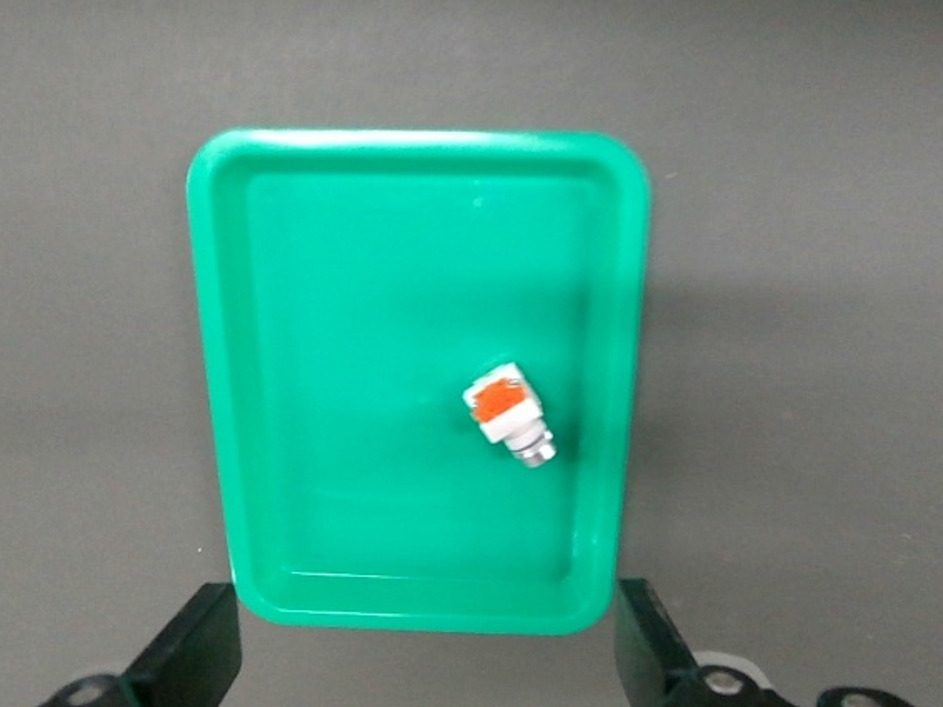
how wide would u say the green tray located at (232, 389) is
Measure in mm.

About 265 mm across.

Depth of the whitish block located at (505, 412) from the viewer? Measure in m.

0.399 m from the camera.

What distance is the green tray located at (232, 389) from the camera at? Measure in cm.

Maybe 40.6 cm.

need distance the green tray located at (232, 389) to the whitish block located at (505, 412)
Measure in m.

0.172 m

